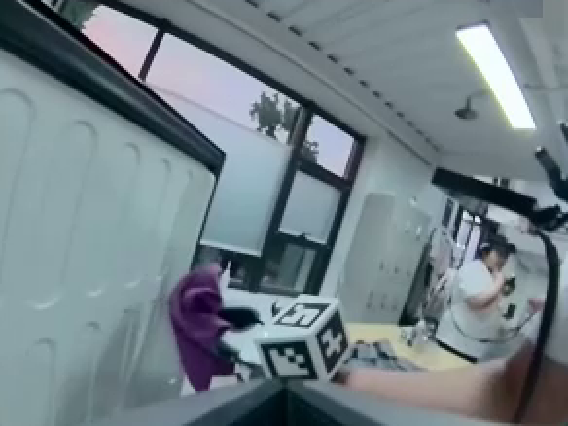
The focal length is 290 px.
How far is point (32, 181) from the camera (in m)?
0.14
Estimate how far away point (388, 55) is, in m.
2.05
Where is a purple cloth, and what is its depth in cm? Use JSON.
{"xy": [197, 300], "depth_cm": 34.5}
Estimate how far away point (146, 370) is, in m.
0.37
